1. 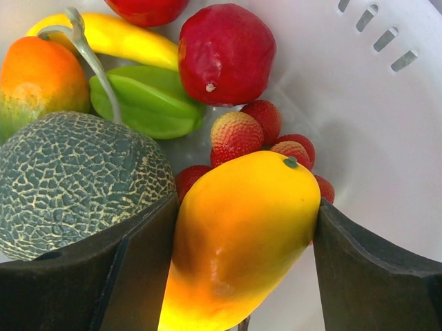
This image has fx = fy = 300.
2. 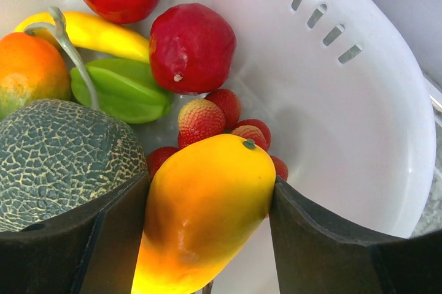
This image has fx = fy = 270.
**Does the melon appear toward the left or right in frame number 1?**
Left

